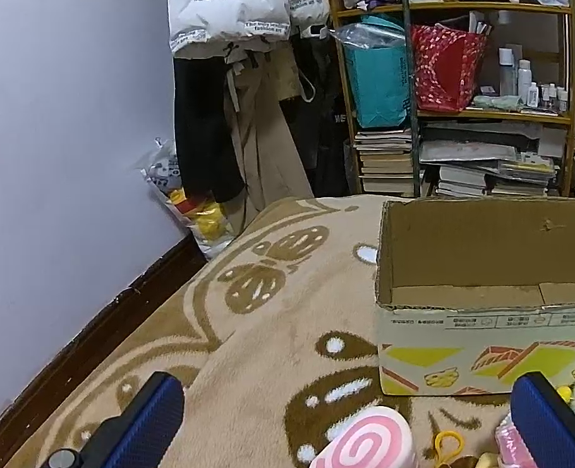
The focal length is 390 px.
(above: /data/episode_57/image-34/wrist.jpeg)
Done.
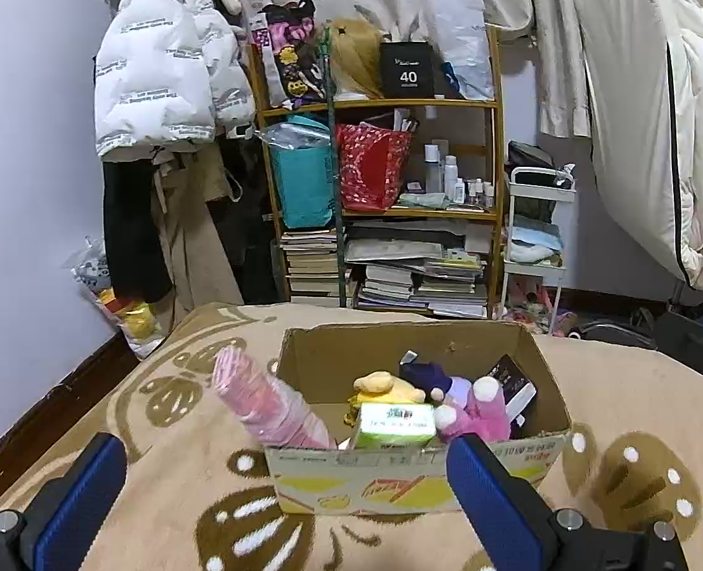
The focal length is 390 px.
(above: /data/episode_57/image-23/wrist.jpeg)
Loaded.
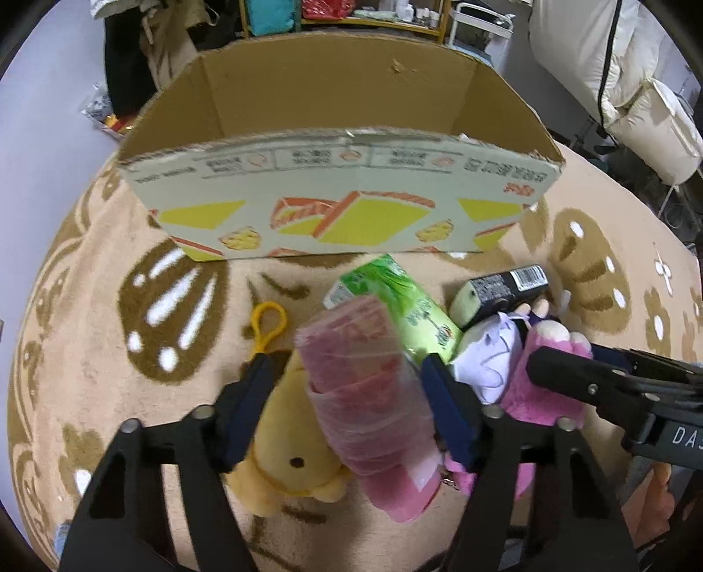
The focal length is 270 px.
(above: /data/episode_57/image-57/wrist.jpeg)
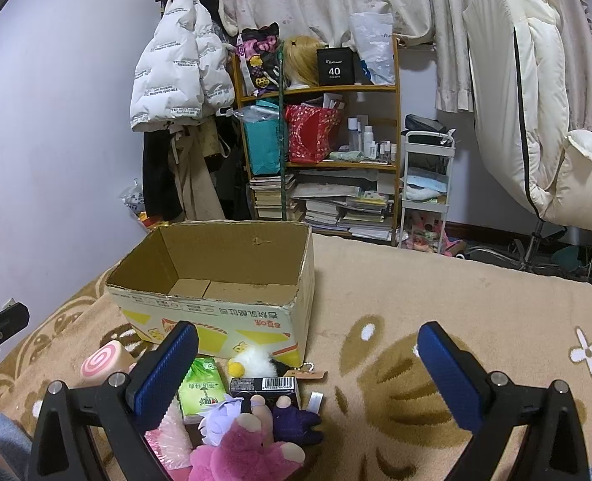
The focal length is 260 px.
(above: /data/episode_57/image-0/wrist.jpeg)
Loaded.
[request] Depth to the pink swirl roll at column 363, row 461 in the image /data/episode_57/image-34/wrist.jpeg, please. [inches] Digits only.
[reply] 8.7
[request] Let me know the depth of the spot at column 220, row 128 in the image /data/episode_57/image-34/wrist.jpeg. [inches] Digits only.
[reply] 44.1
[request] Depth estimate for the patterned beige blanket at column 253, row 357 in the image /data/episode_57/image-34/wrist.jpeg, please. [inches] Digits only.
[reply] 15.0
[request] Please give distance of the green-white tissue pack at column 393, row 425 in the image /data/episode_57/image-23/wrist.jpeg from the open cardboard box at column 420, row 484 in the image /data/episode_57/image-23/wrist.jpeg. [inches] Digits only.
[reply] 3.0
